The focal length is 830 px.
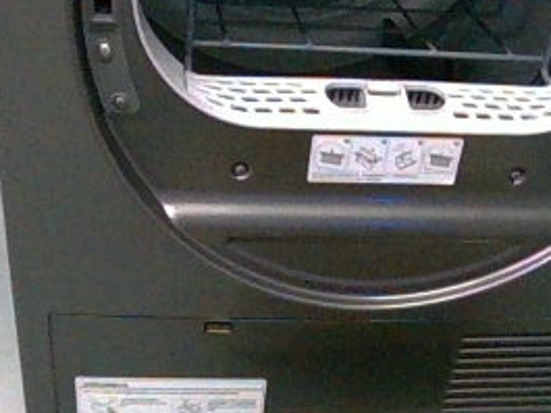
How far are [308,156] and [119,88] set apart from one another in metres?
0.149

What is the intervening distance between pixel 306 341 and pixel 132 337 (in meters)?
0.146

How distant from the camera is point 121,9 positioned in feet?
1.815

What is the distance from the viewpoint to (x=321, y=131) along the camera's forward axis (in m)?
0.622

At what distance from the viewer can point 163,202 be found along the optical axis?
0.625 metres

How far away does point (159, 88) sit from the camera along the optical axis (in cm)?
58.9

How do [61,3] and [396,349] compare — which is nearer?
[61,3]

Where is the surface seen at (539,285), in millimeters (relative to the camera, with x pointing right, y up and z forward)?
(220, -66, 698)

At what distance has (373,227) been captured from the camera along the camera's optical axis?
0.652 meters

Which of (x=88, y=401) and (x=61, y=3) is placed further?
(x=88, y=401)

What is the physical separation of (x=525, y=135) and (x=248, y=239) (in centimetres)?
22.4

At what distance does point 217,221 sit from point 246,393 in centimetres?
17.5

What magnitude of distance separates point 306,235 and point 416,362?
0.553 ft

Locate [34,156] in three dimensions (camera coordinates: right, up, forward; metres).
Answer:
(-0.173, 0.036, 0.594)

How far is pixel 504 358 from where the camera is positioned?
28.86 inches

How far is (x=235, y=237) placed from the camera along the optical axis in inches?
25.24

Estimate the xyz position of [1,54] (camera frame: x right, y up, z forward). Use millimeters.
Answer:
(-184, 101, 558)

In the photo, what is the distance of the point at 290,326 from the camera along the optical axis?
686 millimetres

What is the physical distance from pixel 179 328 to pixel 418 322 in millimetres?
201

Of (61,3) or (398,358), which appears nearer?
(61,3)

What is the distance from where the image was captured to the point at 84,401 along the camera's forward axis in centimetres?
70.2
